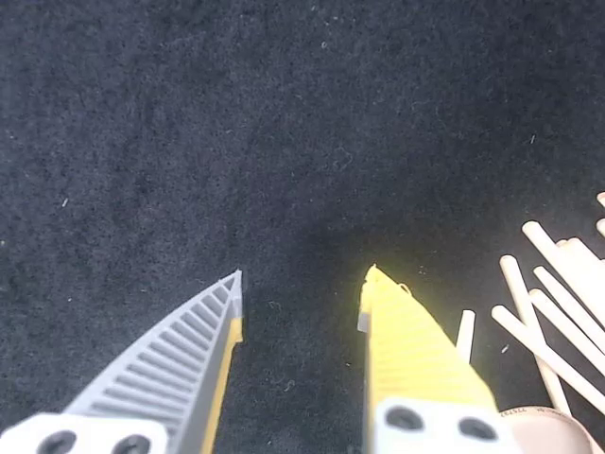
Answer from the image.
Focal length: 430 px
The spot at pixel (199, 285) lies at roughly 15.4 cm from the camera.
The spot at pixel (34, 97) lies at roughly 13.8 cm from the camera.
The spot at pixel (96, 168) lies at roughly 14.3 cm from the camera.
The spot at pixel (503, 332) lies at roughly 16.5 cm from the camera.
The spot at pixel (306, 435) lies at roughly 17.1 cm from the camera.
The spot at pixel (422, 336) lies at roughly 10.2 cm from the camera.
